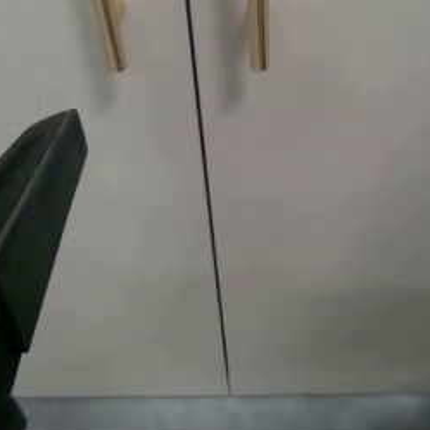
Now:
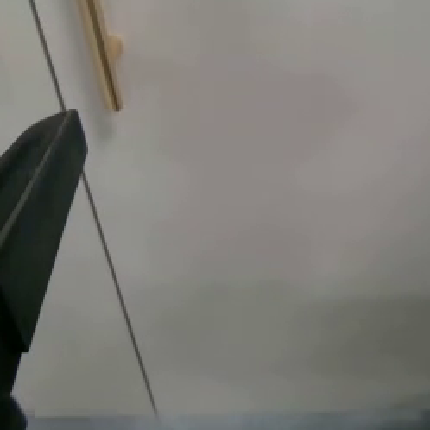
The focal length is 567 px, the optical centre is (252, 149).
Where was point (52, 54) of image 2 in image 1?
[194, 14]
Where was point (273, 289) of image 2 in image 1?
[365, 262]
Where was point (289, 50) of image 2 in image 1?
[429, 11]
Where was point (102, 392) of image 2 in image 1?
[173, 375]
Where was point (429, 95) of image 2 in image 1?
out of view
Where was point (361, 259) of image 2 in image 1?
out of view
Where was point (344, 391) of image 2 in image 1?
[413, 370]
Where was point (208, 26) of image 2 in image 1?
out of view
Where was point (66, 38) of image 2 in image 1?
out of view
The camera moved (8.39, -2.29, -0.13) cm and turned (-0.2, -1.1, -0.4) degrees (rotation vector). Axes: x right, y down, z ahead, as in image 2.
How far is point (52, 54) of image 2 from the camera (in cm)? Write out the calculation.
Same point in image 1: (194, 14)
Lens distortion: small
Corrected for the turn = (194, 14) rotated by (0.2, 1.1, 0.4) degrees = (206, 12)
Disparity in x = 206 - 52 = 154 px
Pixels from centre = 206 - 252 = -46 px
Depth = (focal length * move right - pixels from centre * move ahead) / disparity = (567 * 8.39 - (-46) * (-0.13)) / 154 = (4757.13 - 5.98) / 154 = 4751.15 / 154 = 30.9 cm
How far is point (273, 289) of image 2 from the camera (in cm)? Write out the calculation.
Same point in image 1: (365, 262)
Lens distortion: small
Corrected for the turn = (365, 262) rotated by (0.2, 1.1, 0.4) degrees = (375, 261)
Disparity in x = 375 - 273 = 102 px
Pixels from centre = 375 - 252 = 123 px
Depth = (focal length * move right - pixels from centre * move ahead) / disparity = (567 * 8.39 - 123 * (-0.13)) / 102 = (4757.13 - (-15.99)) / 102 = 4773.12 / 102 = 46.8 cm
